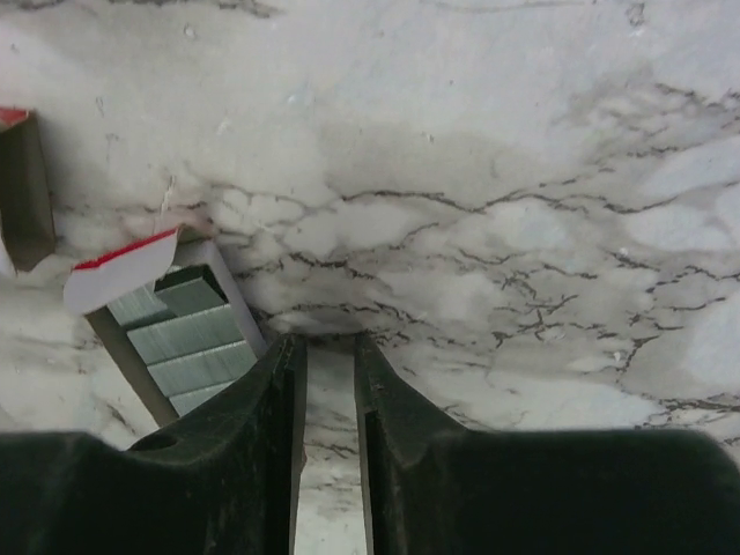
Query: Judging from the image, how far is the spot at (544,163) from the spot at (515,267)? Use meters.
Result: About 0.029 m.
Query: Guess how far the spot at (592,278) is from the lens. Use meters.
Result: Looks like 0.143 m.
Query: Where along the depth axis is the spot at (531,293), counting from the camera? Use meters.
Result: About 0.145 m from the camera.
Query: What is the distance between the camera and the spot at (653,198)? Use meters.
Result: The depth is 0.132 m.
